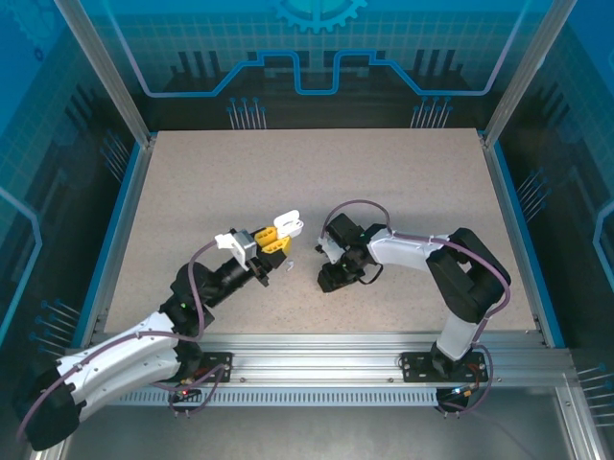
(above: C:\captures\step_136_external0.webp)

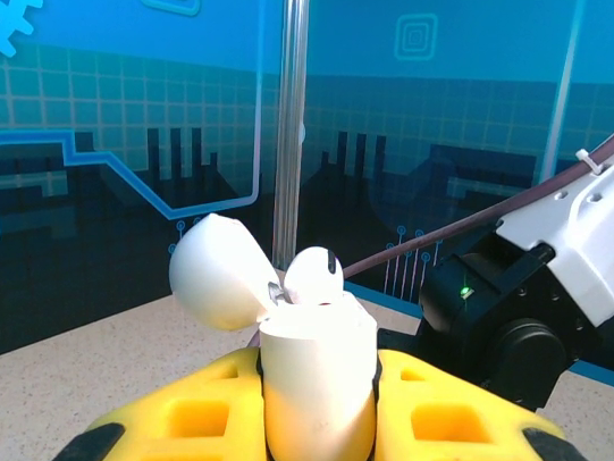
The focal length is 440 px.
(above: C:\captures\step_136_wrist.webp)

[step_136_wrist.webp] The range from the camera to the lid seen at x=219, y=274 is 7 centimetres.
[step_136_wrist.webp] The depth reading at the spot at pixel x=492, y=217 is 27 centimetres.
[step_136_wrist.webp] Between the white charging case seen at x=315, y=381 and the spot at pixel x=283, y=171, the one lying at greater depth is the spot at pixel x=283, y=171.
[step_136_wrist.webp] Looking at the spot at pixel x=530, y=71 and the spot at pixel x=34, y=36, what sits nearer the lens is the spot at pixel x=34, y=36.
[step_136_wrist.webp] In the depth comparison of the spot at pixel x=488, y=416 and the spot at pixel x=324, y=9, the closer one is the spot at pixel x=488, y=416.
